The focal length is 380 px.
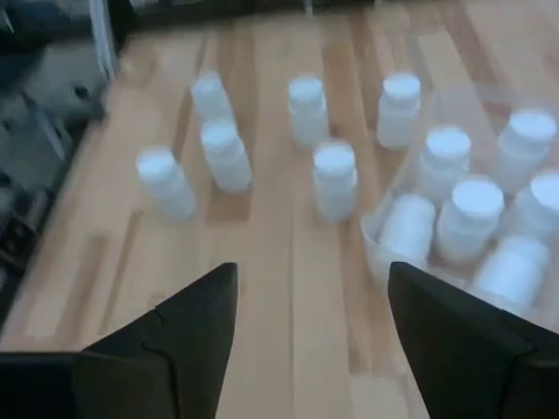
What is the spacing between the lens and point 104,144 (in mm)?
489

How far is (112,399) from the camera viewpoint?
0.042 metres

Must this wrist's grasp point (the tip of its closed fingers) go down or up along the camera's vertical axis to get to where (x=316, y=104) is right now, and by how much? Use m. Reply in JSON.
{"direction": "up", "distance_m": 0.126}

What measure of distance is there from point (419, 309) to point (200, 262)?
0.300 meters

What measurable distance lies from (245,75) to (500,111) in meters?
0.326

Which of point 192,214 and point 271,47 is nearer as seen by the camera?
point 192,214

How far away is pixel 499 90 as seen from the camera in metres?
0.442

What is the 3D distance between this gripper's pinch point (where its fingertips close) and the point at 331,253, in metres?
0.244

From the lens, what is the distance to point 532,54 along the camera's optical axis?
18.58 inches

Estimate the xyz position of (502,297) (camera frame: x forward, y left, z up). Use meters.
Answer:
(0.261, -0.155, -0.061)

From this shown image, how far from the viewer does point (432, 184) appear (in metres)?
0.317

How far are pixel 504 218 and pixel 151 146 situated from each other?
1.286 ft

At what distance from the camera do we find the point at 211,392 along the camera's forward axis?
0.081 metres

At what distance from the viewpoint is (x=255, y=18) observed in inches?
24.48

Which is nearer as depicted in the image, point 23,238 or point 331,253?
point 331,253

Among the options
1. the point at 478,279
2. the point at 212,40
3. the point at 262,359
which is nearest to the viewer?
the point at 478,279

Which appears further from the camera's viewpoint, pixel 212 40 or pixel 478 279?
pixel 212 40

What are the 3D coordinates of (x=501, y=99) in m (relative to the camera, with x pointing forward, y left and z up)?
(0.432, -0.255, 0.126)

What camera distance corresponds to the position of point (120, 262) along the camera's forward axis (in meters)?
0.378

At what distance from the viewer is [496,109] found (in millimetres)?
423

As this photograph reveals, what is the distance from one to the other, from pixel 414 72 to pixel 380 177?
0.596 feet

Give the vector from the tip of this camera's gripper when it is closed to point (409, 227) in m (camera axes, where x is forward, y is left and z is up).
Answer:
(0.195, -0.094, 0.005)

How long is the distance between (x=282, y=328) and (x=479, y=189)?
0.189 m

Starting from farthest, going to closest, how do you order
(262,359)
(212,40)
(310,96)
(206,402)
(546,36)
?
(212,40) → (546,36) → (310,96) → (262,359) → (206,402)

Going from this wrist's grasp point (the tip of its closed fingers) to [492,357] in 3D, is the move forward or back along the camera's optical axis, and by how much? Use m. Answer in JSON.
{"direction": "back", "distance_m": 0.047}

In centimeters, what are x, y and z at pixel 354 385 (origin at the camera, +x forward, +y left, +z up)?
(28.2, -5.7, -13.3)
